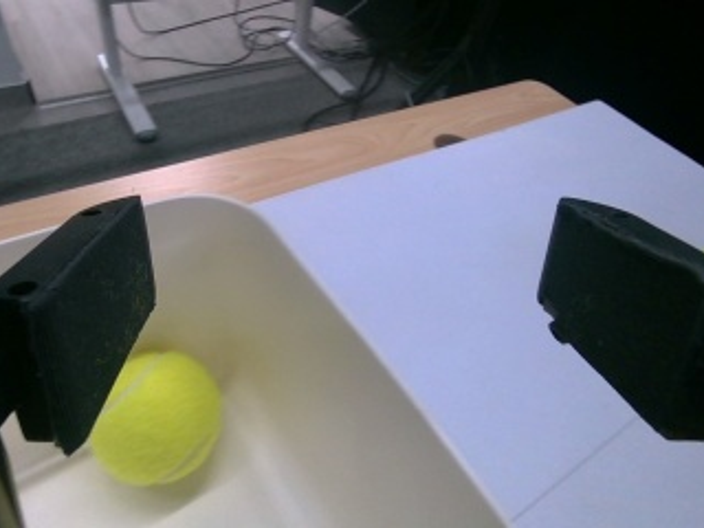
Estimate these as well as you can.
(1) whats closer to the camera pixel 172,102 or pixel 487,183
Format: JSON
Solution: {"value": "pixel 487,183"}
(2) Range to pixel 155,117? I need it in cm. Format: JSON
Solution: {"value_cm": 157.3}
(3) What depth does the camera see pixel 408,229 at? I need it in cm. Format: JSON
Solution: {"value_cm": 42.7}
